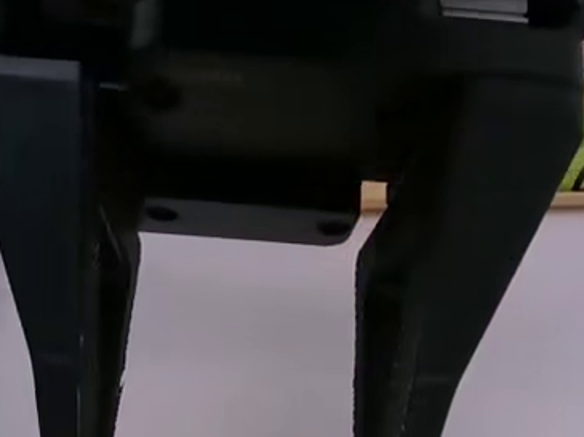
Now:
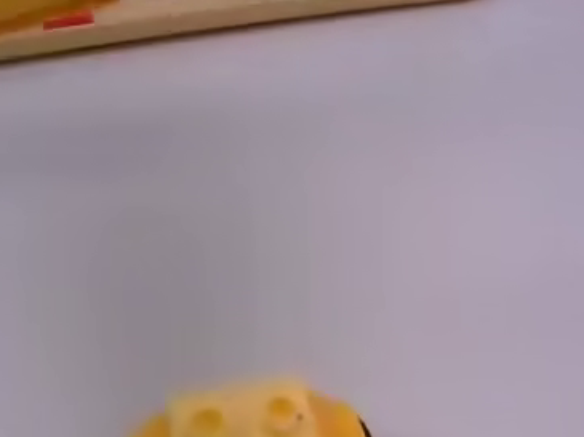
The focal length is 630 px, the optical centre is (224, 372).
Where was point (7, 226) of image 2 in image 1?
[254, 395]
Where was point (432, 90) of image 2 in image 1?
out of view
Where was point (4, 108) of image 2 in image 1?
[254, 263]
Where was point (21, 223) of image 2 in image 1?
[265, 394]
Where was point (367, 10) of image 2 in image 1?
[581, 205]
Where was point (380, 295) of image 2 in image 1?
out of view
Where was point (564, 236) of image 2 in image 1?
out of view
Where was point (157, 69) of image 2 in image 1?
hidden
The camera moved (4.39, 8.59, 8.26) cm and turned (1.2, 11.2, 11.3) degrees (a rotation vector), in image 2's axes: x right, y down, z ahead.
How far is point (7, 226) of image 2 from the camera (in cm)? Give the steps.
In image 1: (254, 395)
Lens distortion: small
Without the rotation = (254, 395) rotated by (-1.2, -11.2, -11.3) degrees = (136, 414)
Shift in y = 414 - 226 = 188 px
Pixels from centre = 414 - 372 = 42 px
Depth = (focal length × move down - pixels from centre × move ahead) / shift = (630 × 8.59 - 42 × 8.26) / 188 = (5411.7 - 346.92) / 188 = 5064.78 / 188 = 26.9 cm
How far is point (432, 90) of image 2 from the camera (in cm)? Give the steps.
In image 1: out of view, so can't triangulate
Estimated depth ≈ 32.6 cm
